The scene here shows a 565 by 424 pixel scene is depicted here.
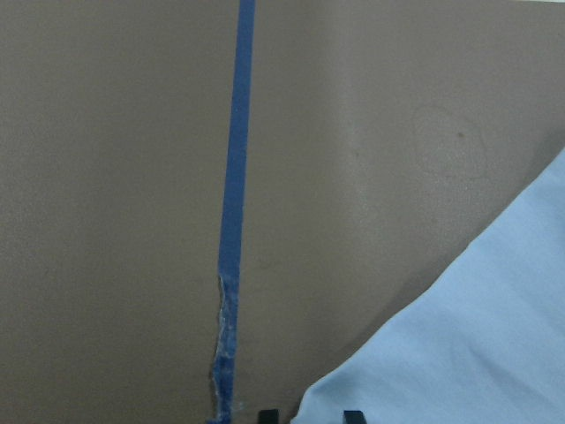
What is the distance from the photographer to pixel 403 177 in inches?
8.31

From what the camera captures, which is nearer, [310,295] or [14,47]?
[310,295]

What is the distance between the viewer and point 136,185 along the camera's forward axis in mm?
203

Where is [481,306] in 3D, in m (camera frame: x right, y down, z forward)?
(0.088, 0.040, 0.181)

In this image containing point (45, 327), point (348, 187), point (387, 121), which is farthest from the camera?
point (387, 121)

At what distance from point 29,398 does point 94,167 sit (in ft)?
0.352

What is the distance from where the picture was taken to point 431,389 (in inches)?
6.51

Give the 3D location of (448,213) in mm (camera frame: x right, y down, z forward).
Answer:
(82, -1, 203)

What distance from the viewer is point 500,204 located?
0.677 ft

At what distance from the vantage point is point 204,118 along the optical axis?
22.4 cm

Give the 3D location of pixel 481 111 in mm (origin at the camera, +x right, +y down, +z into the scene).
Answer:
(113, -58, 233)

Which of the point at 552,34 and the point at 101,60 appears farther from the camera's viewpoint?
the point at 552,34

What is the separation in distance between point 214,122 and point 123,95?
0.181 ft

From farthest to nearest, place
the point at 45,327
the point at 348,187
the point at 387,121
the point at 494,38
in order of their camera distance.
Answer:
the point at 494,38 → the point at 387,121 → the point at 348,187 → the point at 45,327

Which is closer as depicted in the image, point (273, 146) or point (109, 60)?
point (273, 146)

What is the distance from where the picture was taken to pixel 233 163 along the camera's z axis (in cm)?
21.1

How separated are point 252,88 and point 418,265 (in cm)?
13.2

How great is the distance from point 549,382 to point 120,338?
178mm

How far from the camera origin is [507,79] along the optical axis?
0.246 metres

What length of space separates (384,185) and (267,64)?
10.2cm

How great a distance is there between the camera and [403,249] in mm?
193

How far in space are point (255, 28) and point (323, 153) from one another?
0.331 ft

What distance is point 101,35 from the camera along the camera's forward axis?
25.0 centimetres
